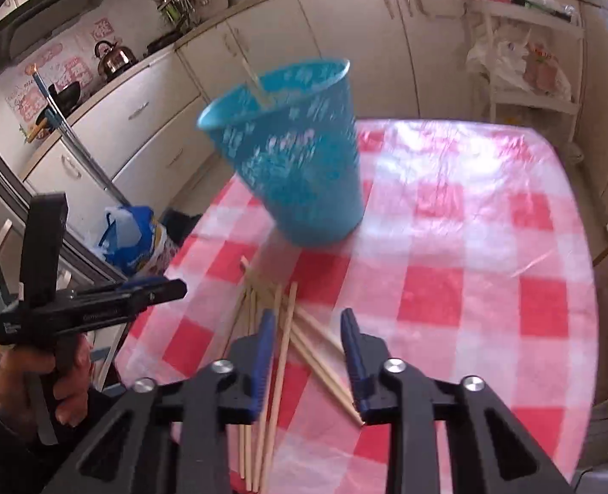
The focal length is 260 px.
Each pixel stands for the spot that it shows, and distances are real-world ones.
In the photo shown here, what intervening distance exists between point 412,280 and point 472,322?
67 mm

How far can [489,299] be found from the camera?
17.8 cm

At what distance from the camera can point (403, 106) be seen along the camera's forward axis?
3.182 ft

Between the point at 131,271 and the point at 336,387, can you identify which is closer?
the point at 336,387

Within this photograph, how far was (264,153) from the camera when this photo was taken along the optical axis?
0.586ft

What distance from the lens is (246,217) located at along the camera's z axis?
348 millimetres

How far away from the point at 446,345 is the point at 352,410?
8.8cm

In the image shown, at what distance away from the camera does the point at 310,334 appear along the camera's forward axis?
22.1 centimetres

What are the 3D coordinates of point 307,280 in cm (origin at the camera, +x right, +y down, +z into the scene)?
(0.4, 3.3, 25.7)

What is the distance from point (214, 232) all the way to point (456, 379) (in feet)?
1.081

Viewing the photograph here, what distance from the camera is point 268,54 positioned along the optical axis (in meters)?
0.966

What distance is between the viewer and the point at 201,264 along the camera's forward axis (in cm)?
32.0

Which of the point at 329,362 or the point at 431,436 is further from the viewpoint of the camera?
the point at 329,362

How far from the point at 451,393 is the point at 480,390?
10 millimetres

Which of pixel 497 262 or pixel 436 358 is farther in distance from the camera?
pixel 497 262

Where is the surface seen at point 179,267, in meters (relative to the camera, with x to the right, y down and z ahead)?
(-0.169, 0.028, 0.329)

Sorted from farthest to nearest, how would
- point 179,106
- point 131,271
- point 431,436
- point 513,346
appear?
point 179,106
point 131,271
point 513,346
point 431,436

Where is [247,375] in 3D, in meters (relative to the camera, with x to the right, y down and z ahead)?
(-0.019, 0.042, 0.077)

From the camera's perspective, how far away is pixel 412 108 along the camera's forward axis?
0.959 metres

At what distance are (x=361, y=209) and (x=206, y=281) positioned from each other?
197 millimetres

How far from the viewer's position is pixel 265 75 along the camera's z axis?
0.230 metres

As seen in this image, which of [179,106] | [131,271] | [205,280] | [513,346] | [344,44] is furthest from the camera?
[179,106]

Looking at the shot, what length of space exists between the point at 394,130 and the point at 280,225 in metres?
0.245
